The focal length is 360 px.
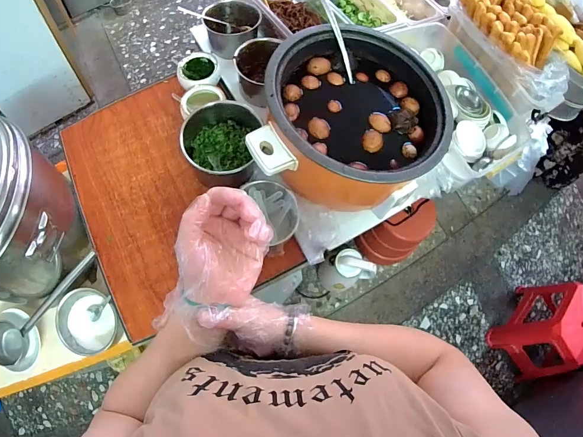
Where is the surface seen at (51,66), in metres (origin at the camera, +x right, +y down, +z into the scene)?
(-1.068, -0.693, 1.274)

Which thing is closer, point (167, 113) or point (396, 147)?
point (396, 147)

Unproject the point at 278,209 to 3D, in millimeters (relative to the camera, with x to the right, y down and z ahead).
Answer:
(-26, -18, 740)

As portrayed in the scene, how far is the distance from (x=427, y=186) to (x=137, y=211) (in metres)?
0.669

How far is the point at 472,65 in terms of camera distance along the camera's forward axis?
849mm

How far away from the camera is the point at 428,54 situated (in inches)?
36.63

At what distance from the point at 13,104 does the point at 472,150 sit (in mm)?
1873

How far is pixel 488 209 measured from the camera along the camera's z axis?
1.731 meters

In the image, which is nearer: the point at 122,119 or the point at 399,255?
the point at 122,119

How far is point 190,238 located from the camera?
0.322m

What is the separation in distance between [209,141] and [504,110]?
79.1cm

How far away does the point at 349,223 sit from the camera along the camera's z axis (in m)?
0.768

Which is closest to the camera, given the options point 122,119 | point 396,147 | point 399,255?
point 396,147

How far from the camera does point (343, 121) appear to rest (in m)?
1.296

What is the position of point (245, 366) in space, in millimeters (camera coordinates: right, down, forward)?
(-41, 143, 330)

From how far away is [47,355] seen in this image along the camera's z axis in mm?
729

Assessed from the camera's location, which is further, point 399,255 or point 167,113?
point 399,255

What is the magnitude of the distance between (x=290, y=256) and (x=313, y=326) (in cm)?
38.6

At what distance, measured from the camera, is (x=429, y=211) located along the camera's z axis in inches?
53.20

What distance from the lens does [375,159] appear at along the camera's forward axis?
2.275ft

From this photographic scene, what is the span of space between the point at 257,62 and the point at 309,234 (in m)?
0.450

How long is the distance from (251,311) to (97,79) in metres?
1.893

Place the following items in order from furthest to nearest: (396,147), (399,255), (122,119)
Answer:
(399,255), (122,119), (396,147)
